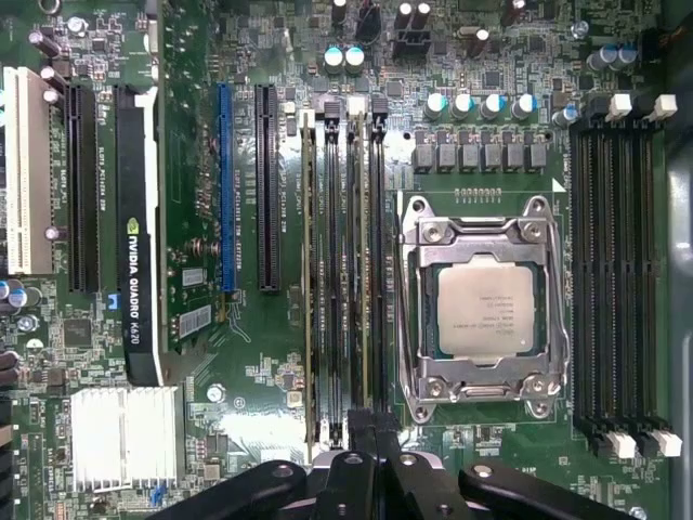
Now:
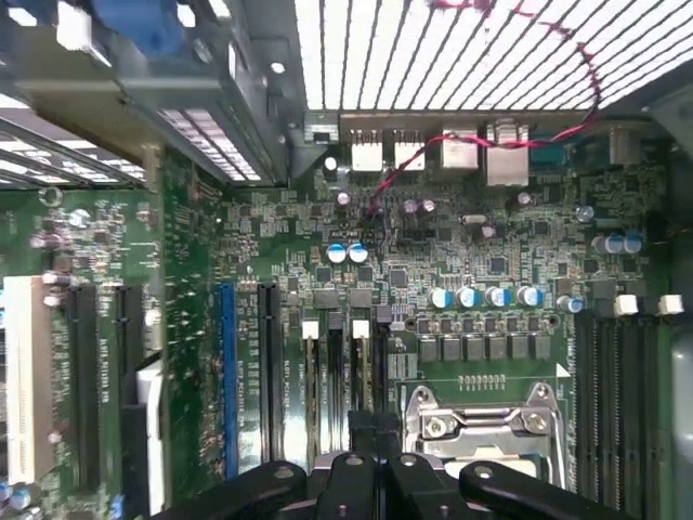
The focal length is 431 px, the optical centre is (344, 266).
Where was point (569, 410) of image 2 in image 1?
[564, 225]
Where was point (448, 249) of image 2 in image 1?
[444, 63]
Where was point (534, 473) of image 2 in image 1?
[531, 279]
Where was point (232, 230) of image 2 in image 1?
[230, 41]
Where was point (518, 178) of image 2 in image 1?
out of view
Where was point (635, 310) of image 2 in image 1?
[629, 108]
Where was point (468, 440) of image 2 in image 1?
[465, 246]
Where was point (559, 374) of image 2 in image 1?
[555, 189]
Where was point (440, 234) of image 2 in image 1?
[435, 48]
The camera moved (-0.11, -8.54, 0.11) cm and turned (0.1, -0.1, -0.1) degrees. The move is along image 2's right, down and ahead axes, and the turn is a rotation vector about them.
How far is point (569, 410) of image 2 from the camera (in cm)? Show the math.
Match in image 1: (564, 225)
Lens distortion: small
With the camera's turn undone = (564, 225) rotated by (-0.1, 0.1, 0.1) degrees = (565, 226)
Shift in y = 226 - 410 = -184 px
Pixels from centre = 226 - 266 = -40 px
Depth = (focal length * move down - pixels from centre * move ahead) / shift = (431 * (-8.54) - (-40) * 0.11) / (-184) = (-3680.74 - (-4.4)) / (-184) = -3676.34 / (-184) = 20.0 cm
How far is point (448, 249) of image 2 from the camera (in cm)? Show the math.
Match in image 1: (444, 63)
Lens distortion: small
With the camera's turn undone = (444, 63) rotated by (-0.1, 0.1, 0.1) degrees = (445, 64)
Shift in y = 64 - 249 = -185 px
Pixels from centre = 64 - 266 = -202 px
Depth = (focal length * move down - pixels from centre * move ahead) / shift = (431 * (-8.54) - (-202) * 0.11) / (-185) = (-3680.74 - (-22.22)) / (-185) = -3658.52 / (-185) = 19.8 cm
